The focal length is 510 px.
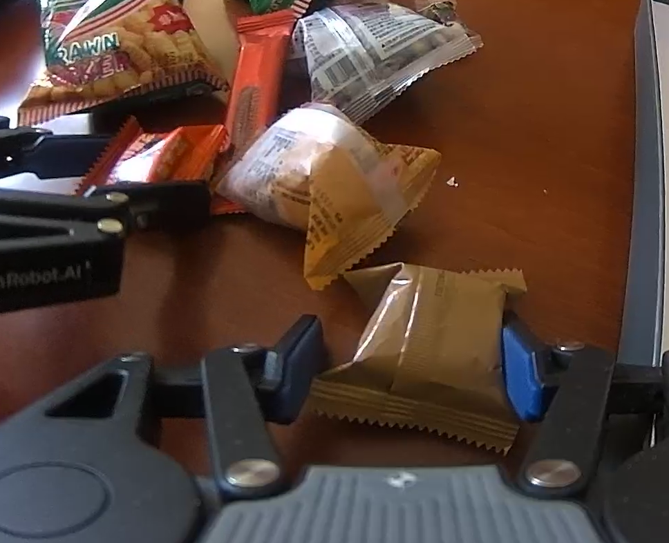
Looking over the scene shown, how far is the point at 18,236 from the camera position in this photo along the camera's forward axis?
13.1 centimetres

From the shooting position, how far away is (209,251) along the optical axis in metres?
0.203

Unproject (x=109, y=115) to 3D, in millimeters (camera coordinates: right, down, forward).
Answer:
(-131, -83, 264)

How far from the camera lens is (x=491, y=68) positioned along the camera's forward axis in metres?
0.253

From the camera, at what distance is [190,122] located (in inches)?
10.04

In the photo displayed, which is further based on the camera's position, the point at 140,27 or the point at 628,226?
the point at 140,27

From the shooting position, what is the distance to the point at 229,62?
0.927ft

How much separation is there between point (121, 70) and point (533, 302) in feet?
0.723

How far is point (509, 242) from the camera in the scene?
0.628 feet

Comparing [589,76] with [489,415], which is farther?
[589,76]

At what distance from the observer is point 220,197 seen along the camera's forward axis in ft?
0.689

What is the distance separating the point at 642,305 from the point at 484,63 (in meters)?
0.173

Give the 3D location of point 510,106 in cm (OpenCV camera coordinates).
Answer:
(8.7, -8.2, 23.5)

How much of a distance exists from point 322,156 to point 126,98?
0.138m

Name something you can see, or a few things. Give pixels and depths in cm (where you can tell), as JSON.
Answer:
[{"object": "box", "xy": [645, 162]}, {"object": "orange bar", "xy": [258, 79], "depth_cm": 23.3}, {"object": "tan packet", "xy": [431, 328], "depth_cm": 11.7}, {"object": "beige nut bag", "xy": [321, 183], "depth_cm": 16.7}, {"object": "table", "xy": [535, 107], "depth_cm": 23.2}, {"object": "clear printed bag", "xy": [369, 52]}]

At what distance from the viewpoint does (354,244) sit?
0.174 metres

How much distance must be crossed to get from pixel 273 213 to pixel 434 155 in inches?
2.42

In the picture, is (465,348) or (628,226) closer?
(465,348)
